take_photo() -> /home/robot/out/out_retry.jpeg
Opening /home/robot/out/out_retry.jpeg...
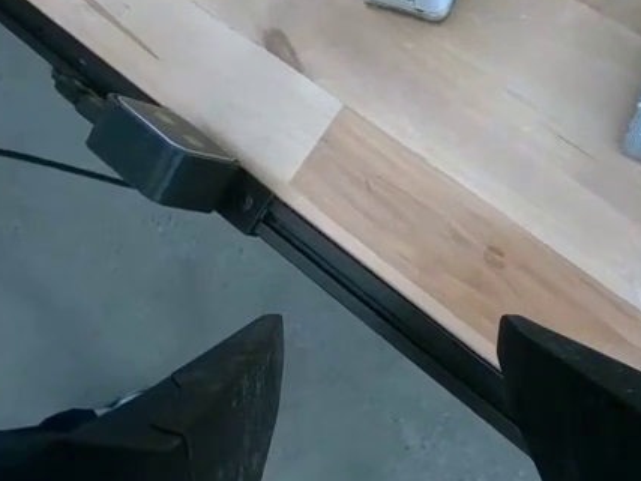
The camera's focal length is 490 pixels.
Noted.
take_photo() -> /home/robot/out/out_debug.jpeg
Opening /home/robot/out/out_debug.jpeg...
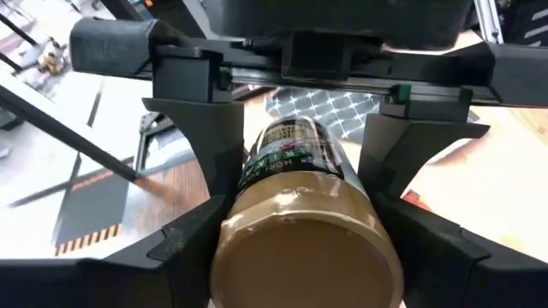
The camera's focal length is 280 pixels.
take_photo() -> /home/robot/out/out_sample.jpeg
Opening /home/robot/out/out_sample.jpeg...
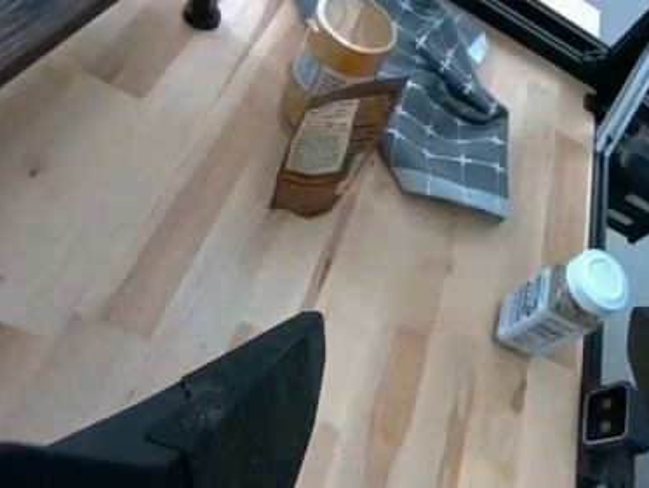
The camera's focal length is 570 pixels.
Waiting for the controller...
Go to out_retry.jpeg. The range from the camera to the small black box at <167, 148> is 0.19m.
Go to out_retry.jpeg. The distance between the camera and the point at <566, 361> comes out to 0.08m.
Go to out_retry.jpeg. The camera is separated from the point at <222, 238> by 1.12m.
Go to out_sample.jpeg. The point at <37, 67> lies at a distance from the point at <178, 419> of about 0.43m.
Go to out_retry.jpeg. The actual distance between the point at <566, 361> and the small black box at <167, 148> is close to 0.16m.
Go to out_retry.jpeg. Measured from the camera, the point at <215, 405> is 0.07m away.
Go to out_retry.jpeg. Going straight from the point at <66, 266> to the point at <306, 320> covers 0.65m.
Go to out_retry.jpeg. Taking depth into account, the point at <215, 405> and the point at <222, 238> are 1.07m apart.
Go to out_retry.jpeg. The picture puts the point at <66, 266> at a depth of 1.26m.
